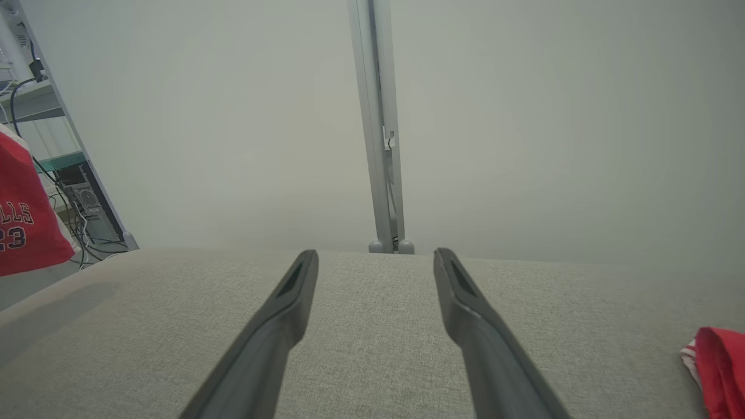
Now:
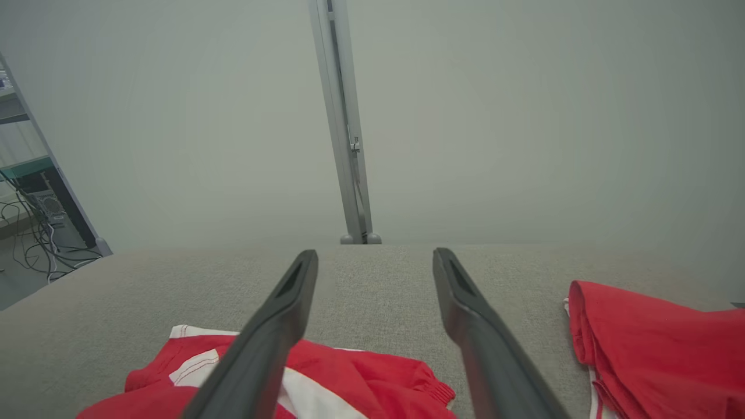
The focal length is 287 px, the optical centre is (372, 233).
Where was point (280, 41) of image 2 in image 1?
[312, 25]
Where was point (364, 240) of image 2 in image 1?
[394, 246]
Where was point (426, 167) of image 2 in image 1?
[471, 168]
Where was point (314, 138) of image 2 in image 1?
[344, 133]
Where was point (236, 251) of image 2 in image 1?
[253, 256]
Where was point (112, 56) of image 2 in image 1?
[141, 46]
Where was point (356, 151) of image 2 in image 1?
[391, 151]
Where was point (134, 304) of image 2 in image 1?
[133, 313]
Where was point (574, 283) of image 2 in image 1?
[704, 330]
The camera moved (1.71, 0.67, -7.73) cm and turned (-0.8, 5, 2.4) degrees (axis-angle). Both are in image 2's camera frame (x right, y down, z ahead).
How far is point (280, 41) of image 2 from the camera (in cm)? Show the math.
In image 1: (312, 25)
Lens distortion: small
Corrected for the turn = (312, 25) rotated by (0.8, -5, -2.4) degrees = (275, 17)
Shift in y = 17 - 41 = -24 px
Pixels from centre = 17 - 233 = -216 px
Depth = (focal length × move down - pixels from centre × move ahead) / shift = (287 × 0.67 - (-216) × (-7.73)) / (-24) = (192.29 - 1669.68) / (-24) = -1477.39 / (-24) = 61.6 cm
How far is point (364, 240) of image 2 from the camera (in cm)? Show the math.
In image 1: (394, 246)
Lens distortion: small
Corrected for the turn = (394, 246) rotated by (0.8, -5, -2.4) degrees = (369, 242)
Shift in x = 369 - 364 = 5 px, too small to triangulate
Estimated depth ≈ 84.7 cm
